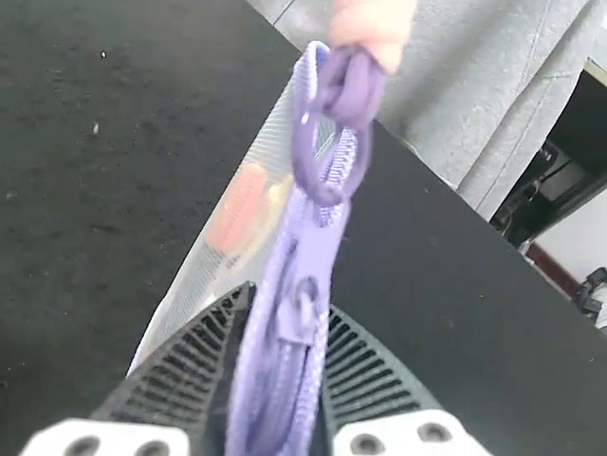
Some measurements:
(1) Where along the depth axis is point (x=150, y=21), counting from the camera? Answer in a sentence.
Solution: I'd estimate 44 cm.
(2) please estimate depth for point (x=343, y=388)
Tell me briefly.
Solution: Around 9 cm.
(3) In this picture, how far from the camera is point (x=35, y=54)? Answer in a sentence.
Solution: That's 36 cm.
(4) Which one is closer up, point (x=404, y=385) or point (x=119, y=347)? Tell me briefly.
Solution: Point (x=404, y=385), I think.
(5) Estimate the camera's range to point (x=61, y=60). Answer in a sentence.
Solution: The camera is 37 cm from point (x=61, y=60).
(6) depth of point (x=15, y=50)
Tell me briefly.
Solution: Roughly 35 cm from the viewpoint.
